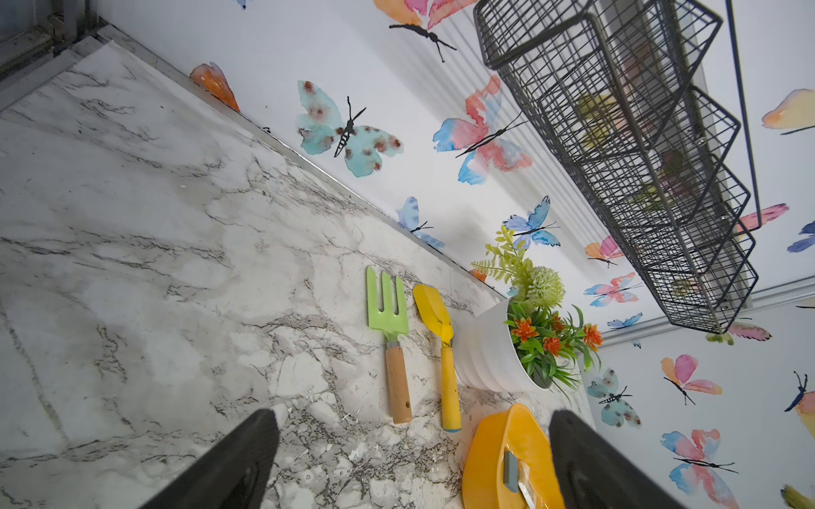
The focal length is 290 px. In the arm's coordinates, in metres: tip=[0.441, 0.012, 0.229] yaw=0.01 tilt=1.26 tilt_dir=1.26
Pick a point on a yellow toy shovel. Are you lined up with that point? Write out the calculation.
Yellow toy shovel: at (434, 313)
Where the gripper would land if it went straight down: (214, 463)
Offset right in the image ≈ 0.226 m
Offset up in the image ≈ 0.188 m
Image right, in the arm's axes = (cos(yaw), sin(yaw)) = (cos(0.01), sin(0.01)) = (1.000, 0.010)
Image up, in the arm's axes = (-sin(yaw), cos(yaw)) = (-0.010, 1.000)
Move = offset right * image right + offset up * image up = 0.226 * (1.000, 0.010) + 0.188 * (-0.010, 1.000) = (0.224, 0.190) m
Target = tip + move = (0.441, 0.012) + (0.224, 0.190) = (0.665, 0.202) m
Distance to move = sqrt(0.224^2 + 0.190^2) = 0.294 m
Lined up (within 0.02 m)? 0.294 >= 0.02, so no
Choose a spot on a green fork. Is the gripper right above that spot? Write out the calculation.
Green fork: at (386, 320)
Where the gripper would land if it went straight down: (214, 463)
Offset right in the image ≈ 0.151 m
Offset up in the image ≈ 0.159 m
Image right, in the arm's axes = (cos(yaw), sin(yaw)) = (cos(0.01), sin(0.01)) = (1.000, 0.010)
Image up, in the arm's axes = (-sin(yaw), cos(yaw)) = (-0.010, 1.000)
Move = offset right * image right + offset up * image up = 0.151 * (1.000, 0.010) + 0.159 * (-0.010, 1.000) = (0.149, 0.161) m
Target = tip + move = (0.441, 0.012) + (0.149, 0.161) = (0.590, 0.173) m
Distance to move = sqrt(0.149^2 + 0.161^2) = 0.219 m
Lined up (within 0.02 m)? 0.219 >= 0.02, so no
